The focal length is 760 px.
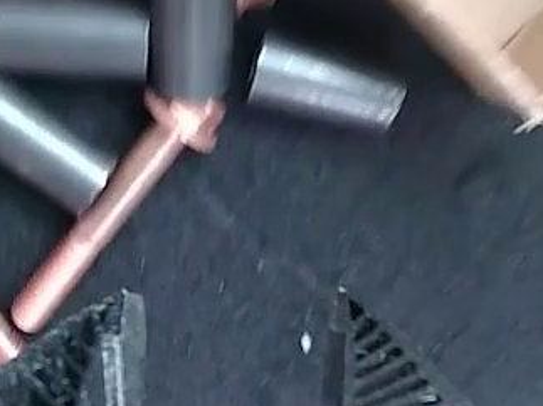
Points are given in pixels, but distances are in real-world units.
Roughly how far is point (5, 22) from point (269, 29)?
0.195ft

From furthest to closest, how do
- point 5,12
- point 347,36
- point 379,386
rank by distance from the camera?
point 347,36 → point 5,12 → point 379,386

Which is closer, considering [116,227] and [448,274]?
[116,227]

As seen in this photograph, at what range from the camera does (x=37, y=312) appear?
18.2cm

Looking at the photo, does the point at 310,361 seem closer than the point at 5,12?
No

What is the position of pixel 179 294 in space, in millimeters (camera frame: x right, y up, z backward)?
(-24, -24, -195)

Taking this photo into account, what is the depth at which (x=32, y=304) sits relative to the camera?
0.181m

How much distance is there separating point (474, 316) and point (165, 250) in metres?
0.084

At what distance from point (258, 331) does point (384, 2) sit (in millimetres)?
88

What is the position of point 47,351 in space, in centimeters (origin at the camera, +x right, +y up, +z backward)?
(-3.3, -2.2, -11.1)

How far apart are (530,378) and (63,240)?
130mm

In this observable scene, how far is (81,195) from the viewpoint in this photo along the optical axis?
0.169m

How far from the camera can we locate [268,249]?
0.637 ft

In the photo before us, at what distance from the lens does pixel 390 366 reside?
0.113 m

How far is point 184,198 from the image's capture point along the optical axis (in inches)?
7.41

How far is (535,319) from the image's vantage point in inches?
8.19

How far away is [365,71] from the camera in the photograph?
175mm

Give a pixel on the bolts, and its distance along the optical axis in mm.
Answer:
[96,212], 175 mm
